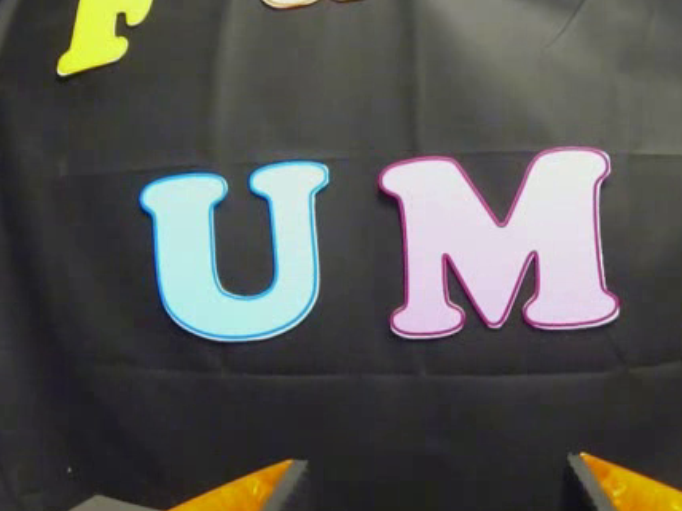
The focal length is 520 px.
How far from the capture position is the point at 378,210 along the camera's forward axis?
818 millimetres

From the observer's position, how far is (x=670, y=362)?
0.71 m

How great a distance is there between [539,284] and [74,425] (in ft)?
3.15

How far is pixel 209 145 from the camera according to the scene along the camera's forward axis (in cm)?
87.4

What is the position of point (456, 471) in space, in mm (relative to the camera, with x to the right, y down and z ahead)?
(177, 411, 777)

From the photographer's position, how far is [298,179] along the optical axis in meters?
0.84

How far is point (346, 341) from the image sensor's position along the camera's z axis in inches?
32.37

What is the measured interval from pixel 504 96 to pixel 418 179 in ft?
0.70

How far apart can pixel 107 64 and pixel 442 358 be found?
0.90 meters

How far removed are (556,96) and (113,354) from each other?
37.17 inches

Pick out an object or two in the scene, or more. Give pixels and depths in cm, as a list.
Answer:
- black cloth wall (427, 413): 79.1 cm

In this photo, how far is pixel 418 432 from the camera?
0.79 meters

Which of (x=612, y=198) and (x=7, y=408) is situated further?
(x=7, y=408)

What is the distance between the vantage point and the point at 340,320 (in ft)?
2.71

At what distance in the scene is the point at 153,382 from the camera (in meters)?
0.89

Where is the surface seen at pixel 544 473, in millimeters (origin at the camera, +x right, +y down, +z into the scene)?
(321, 418, 745)
